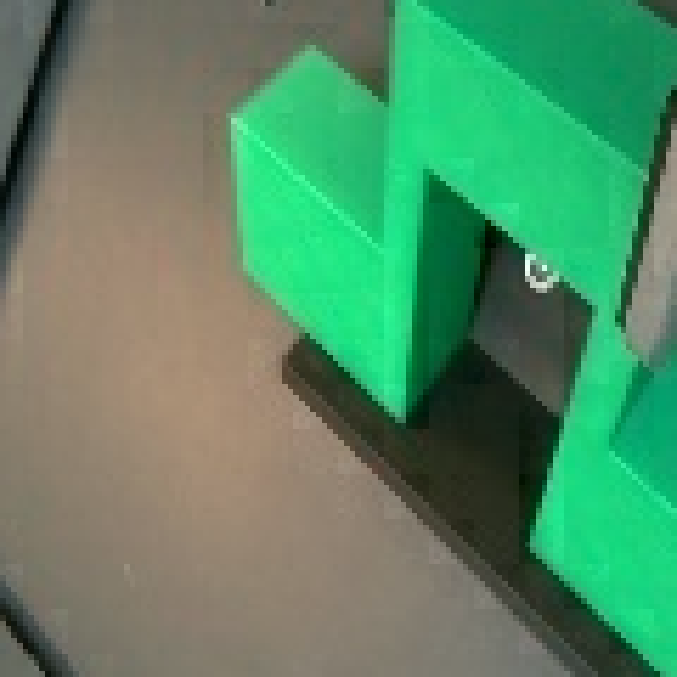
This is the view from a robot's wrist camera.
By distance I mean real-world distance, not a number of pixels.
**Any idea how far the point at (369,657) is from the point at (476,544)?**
74 millimeters

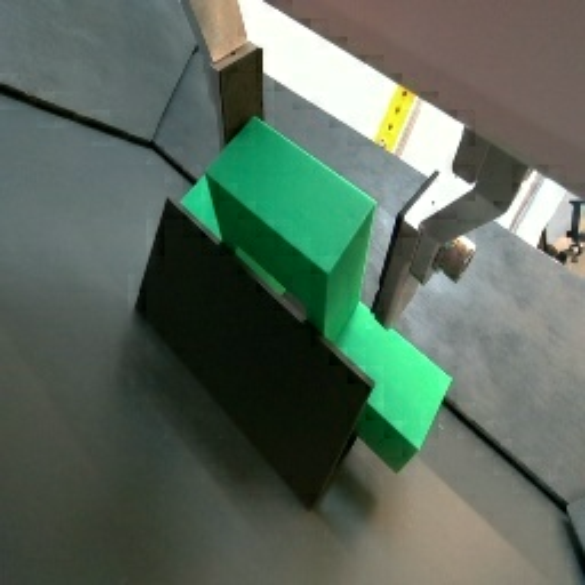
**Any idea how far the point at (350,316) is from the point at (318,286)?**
50 millimeters

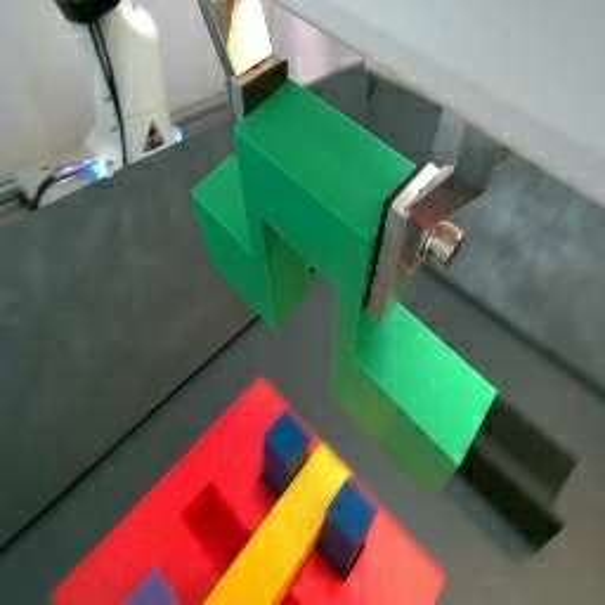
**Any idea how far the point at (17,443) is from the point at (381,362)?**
377 millimeters

